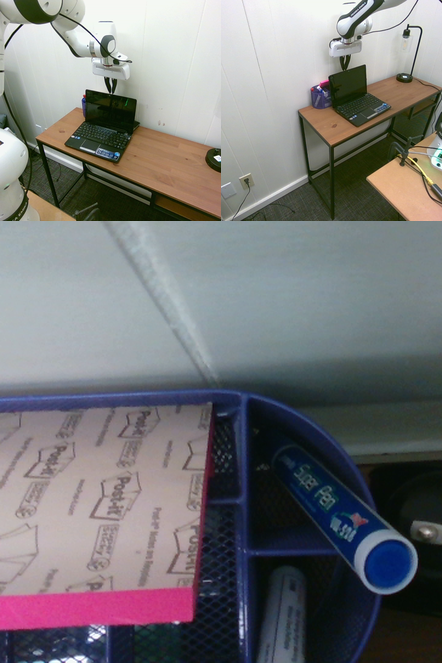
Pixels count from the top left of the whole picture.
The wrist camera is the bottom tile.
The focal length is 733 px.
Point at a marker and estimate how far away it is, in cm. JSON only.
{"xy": [344, 517], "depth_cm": 22.7}
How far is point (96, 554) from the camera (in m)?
0.206
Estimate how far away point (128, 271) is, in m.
0.136
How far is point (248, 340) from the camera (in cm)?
19.7
